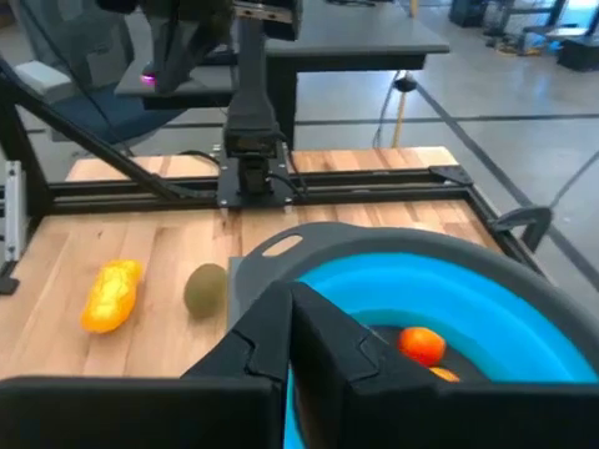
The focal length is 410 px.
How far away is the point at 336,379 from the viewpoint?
64 mm

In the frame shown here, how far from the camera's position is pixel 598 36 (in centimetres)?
391.3

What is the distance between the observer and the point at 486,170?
2.471 metres

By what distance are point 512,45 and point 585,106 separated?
1349 millimetres

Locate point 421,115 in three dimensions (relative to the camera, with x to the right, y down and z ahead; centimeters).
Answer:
(86.7, -78.8, 301.7)

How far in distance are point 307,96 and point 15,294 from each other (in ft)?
9.769

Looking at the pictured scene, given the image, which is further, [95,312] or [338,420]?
[95,312]

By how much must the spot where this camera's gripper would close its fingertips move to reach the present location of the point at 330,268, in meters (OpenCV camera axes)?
(0.021, 0.011, 0.170)

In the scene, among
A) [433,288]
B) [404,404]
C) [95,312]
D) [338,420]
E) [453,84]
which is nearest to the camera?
[404,404]

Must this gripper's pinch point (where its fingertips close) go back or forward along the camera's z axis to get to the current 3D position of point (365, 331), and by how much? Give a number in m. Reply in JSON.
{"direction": "back", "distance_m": 0.033}

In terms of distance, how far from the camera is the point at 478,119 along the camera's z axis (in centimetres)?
300.3

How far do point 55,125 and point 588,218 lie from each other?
239.6 centimetres

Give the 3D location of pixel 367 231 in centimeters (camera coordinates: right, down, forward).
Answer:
(4.7, 0.5, 28.9)

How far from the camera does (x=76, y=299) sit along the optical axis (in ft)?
1.667

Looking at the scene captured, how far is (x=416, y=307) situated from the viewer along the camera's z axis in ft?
0.974

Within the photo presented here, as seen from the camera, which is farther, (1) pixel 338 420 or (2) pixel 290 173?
(2) pixel 290 173

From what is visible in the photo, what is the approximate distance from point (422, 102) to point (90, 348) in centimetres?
316.9

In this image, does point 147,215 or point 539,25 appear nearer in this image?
point 147,215

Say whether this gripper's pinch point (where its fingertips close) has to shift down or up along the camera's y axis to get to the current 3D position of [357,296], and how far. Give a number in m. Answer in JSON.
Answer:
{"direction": "down", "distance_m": 0.032}

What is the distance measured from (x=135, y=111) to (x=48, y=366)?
1.412m

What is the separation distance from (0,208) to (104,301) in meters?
0.335

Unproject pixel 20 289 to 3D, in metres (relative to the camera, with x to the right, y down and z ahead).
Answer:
(-0.384, 0.090, 0.515)

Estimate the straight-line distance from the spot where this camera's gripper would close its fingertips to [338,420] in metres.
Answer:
0.048

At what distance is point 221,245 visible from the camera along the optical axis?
0.606 m

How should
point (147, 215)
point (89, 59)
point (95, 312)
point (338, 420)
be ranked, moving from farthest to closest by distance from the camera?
point (89, 59)
point (147, 215)
point (95, 312)
point (338, 420)

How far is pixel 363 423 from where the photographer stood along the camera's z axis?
5.3 cm

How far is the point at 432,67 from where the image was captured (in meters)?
3.812
